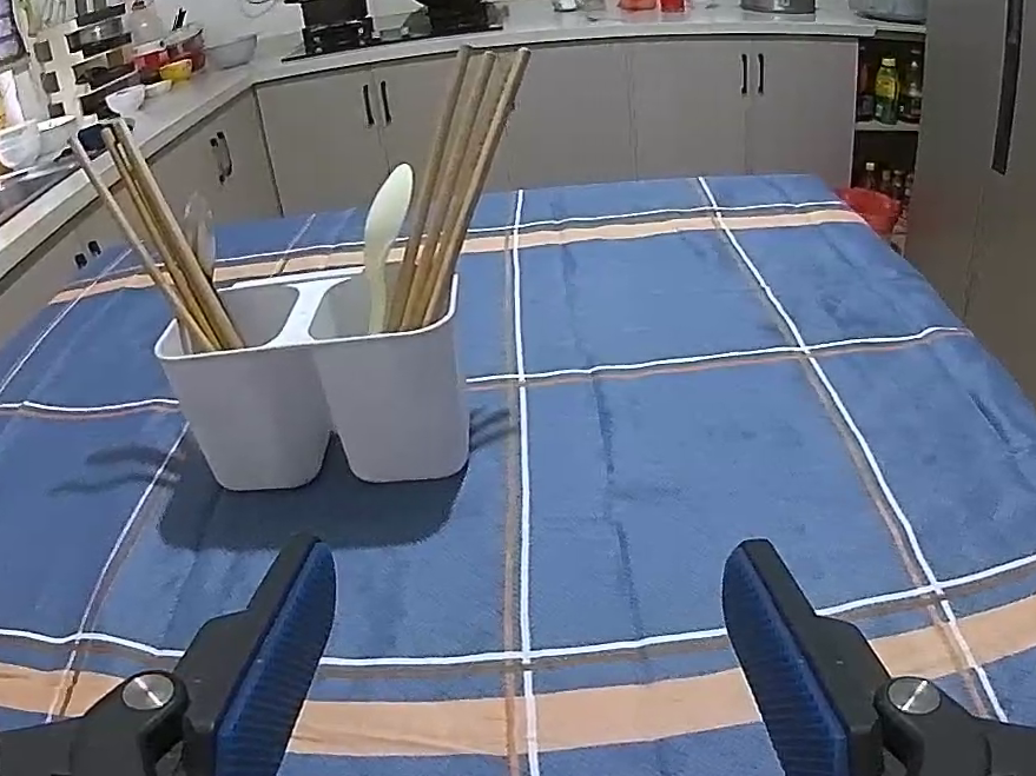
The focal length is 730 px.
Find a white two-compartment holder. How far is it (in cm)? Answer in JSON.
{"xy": [261, 408], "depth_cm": 33.8}
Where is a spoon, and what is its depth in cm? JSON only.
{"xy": [393, 200], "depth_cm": 36.4}
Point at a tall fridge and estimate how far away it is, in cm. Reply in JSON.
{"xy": [1027, 243], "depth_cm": 137.9}
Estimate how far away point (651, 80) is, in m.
2.110
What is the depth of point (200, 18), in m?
2.379
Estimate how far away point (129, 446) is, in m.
0.414
